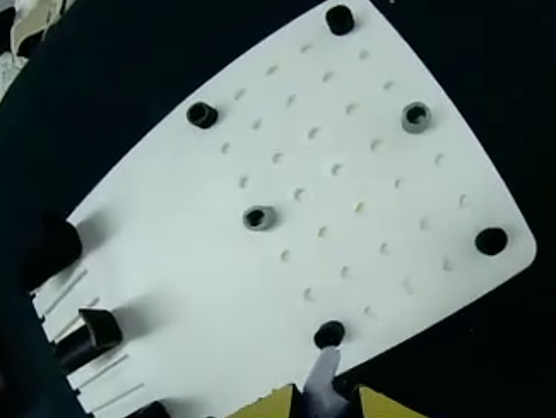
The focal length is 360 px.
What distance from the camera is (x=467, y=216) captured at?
137mm

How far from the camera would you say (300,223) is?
16.1 centimetres

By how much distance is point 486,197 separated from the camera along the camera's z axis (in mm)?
135

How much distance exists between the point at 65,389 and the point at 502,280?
311mm

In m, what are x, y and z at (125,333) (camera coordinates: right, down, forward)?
(-0.094, 0.071, 0.195)

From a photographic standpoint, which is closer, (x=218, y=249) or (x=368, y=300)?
(x=368, y=300)

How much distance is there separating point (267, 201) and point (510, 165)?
11.3 centimetres

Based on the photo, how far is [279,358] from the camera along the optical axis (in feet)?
0.533

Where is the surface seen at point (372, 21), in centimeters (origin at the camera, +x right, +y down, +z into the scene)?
(4.2, -9.2, 15.4)

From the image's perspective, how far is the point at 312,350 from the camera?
15.7 centimetres

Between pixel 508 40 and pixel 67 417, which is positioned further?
pixel 67 417

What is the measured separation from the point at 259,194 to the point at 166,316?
0.084 meters

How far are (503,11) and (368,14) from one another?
0.072 metres

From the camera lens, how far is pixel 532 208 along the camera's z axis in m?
0.133

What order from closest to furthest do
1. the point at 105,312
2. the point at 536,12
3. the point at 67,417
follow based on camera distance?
the point at 536,12, the point at 105,312, the point at 67,417

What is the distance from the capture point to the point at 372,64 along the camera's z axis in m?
0.153

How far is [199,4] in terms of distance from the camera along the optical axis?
19.7 cm
